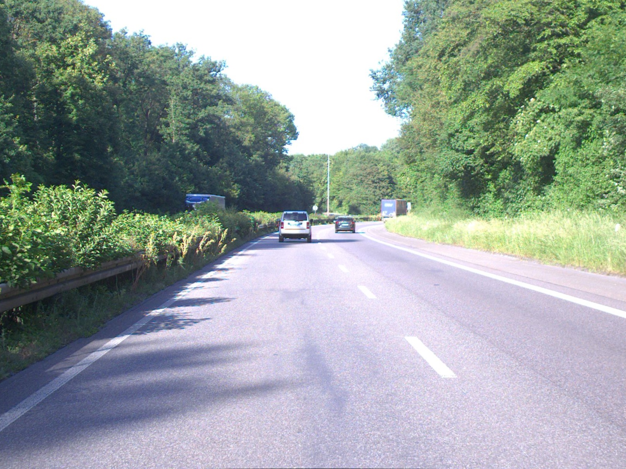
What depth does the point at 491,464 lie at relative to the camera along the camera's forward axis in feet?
27.1

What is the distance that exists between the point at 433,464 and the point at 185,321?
10.9 m

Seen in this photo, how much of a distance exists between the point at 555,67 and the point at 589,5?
326cm

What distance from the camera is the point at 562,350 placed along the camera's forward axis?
49.9 feet

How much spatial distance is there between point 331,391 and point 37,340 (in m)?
4.69

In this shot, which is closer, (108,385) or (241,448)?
(241,448)

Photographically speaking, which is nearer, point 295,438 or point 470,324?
point 295,438

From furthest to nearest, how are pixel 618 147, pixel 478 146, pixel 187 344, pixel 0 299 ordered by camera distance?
pixel 478 146, pixel 618 147, pixel 187 344, pixel 0 299

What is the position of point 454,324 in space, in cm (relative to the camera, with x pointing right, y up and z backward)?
(195, -124, -1856)

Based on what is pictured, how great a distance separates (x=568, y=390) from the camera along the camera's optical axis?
38.5 ft

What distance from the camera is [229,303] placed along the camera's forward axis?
22613 millimetres

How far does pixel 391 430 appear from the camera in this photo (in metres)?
9.58

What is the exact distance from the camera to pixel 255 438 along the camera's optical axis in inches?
362

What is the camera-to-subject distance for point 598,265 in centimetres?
3719

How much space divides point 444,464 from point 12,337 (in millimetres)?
7908

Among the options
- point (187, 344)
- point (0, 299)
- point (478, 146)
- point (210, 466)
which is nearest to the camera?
point (210, 466)

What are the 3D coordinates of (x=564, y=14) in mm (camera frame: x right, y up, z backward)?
(11203, 9729, -59619)

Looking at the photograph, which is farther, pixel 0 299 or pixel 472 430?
pixel 0 299

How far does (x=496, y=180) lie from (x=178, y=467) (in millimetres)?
72967

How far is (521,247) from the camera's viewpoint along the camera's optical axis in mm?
50314

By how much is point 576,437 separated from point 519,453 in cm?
85

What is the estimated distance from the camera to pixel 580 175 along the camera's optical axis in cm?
6038

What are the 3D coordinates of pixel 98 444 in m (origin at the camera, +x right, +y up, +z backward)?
(-1.41, -1.37, -8.81)
